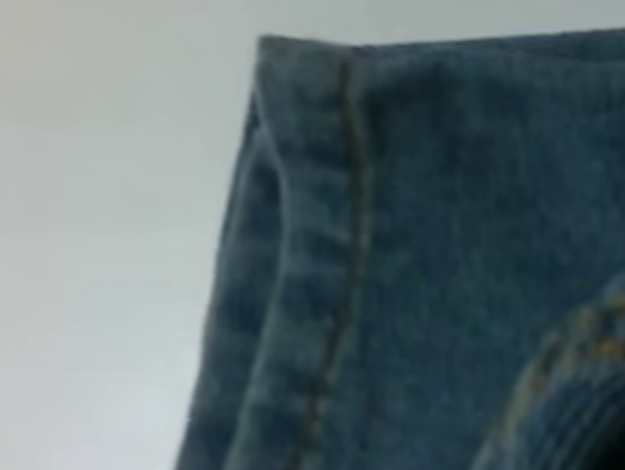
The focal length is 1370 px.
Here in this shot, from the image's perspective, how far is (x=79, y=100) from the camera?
0.967 feet

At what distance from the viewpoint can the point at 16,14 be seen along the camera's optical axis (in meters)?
0.31

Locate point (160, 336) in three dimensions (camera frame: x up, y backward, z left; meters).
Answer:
(-0.020, -0.273, 0.030)

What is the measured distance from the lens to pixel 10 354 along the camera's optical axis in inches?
11.38

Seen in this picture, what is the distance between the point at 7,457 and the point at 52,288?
0.04 meters

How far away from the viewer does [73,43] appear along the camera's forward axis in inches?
11.82

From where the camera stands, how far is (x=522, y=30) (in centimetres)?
25.1

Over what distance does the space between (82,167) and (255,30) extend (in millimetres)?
47

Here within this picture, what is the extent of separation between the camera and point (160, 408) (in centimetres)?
27.0

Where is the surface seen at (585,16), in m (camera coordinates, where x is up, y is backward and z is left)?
(0.040, -0.246, -0.050)

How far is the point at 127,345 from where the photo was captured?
27.6 centimetres

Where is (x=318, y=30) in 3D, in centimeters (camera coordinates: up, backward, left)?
(4.1, -27.3, -0.1)

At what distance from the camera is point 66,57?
300 millimetres

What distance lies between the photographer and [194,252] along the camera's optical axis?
27.2cm
